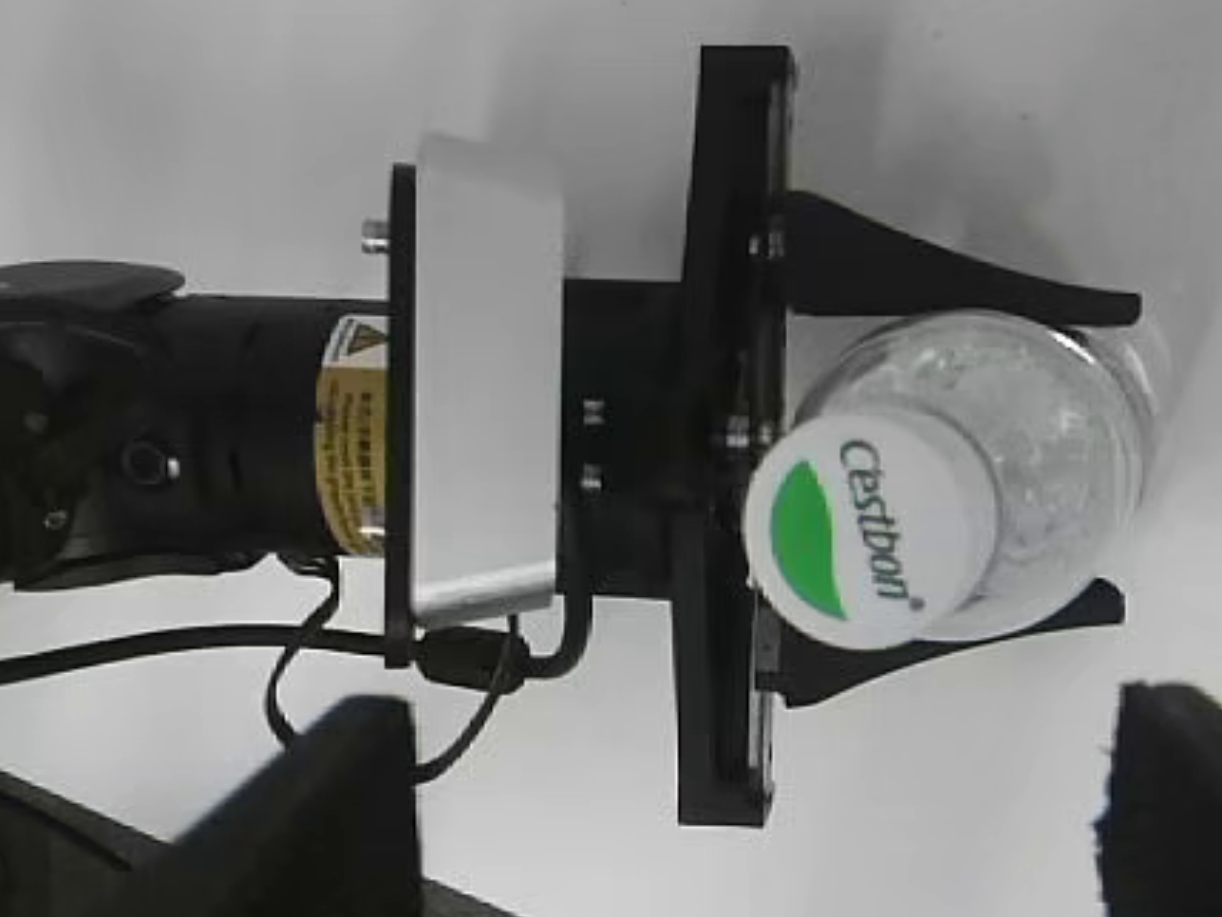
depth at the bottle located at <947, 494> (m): 0.173
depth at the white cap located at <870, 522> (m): 0.174
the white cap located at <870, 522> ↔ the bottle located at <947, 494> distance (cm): 1.0
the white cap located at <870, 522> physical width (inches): 1.3
